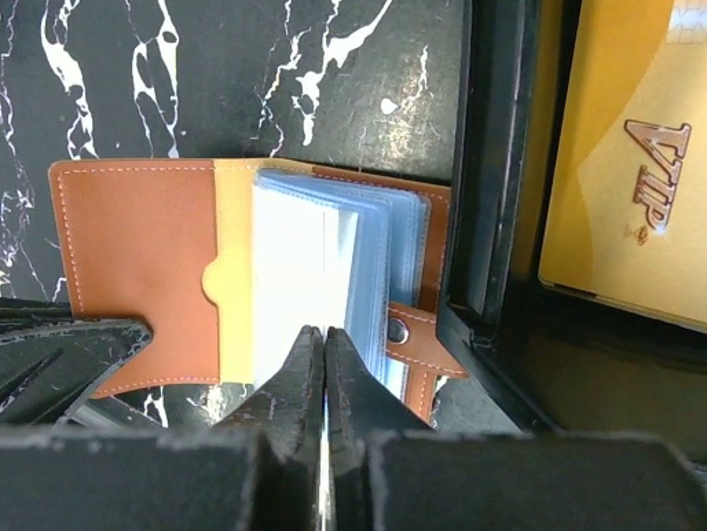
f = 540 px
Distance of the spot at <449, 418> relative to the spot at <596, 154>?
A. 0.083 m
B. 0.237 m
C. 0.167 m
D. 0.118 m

D. 0.118 m

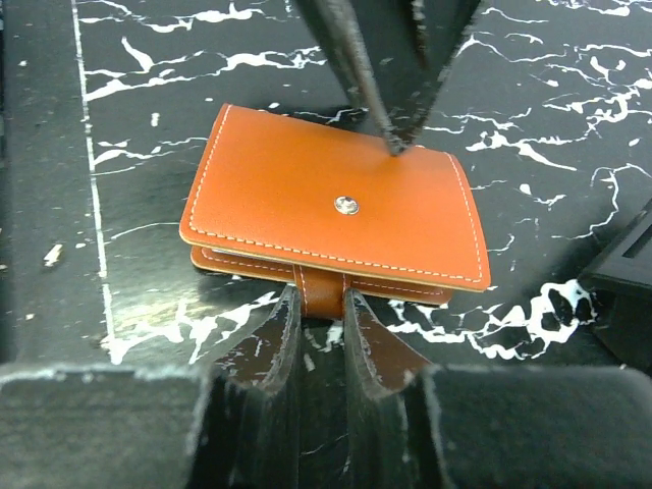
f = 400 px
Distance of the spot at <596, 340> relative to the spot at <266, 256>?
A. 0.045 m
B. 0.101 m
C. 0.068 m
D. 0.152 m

D. 0.152 m

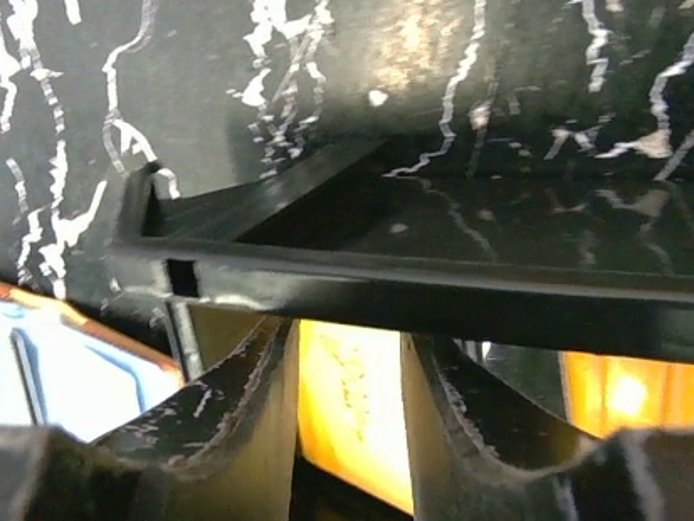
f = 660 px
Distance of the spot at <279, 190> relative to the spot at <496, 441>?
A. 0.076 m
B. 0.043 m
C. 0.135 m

A. 0.076 m

